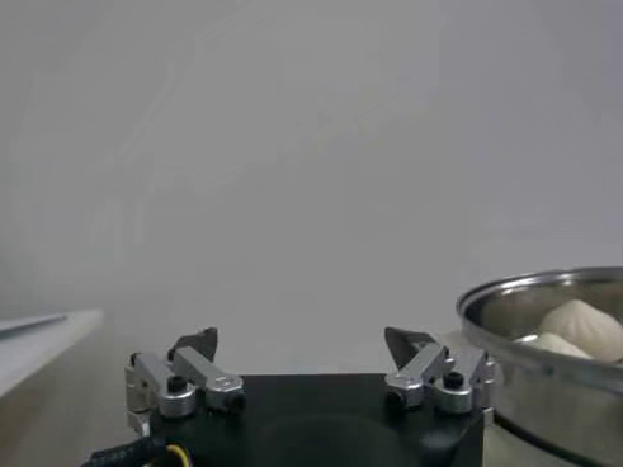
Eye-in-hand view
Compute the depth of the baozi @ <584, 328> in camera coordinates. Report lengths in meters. around 0.438 m
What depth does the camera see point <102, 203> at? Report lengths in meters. around 0.652 m
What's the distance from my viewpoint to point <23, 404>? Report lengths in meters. around 0.661 m
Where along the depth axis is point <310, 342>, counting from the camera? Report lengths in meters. around 0.680 m
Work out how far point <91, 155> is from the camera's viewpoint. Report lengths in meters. around 0.647 m
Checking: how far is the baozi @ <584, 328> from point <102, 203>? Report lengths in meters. around 0.663 m
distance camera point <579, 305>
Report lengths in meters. around 0.455 m
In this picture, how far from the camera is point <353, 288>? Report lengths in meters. around 0.679 m
